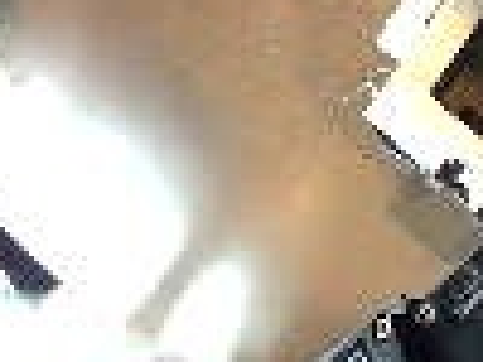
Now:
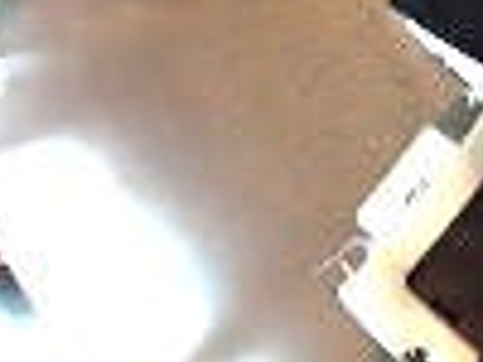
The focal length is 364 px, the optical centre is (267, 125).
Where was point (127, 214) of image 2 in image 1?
[112, 200]
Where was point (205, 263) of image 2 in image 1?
[168, 231]
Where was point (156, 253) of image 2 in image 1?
[135, 223]
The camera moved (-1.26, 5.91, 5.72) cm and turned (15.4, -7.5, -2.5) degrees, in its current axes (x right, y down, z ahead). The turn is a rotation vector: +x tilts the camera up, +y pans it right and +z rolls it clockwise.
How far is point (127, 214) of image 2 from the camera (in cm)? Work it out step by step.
In image 1: (112, 200)
Lens distortion: too large to triangulate
Depth by eye ~ 13.8 cm
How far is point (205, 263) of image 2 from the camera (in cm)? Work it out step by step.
In image 1: (168, 231)
Lens distortion: too large to triangulate
Depth by eye ~ 11.8 cm
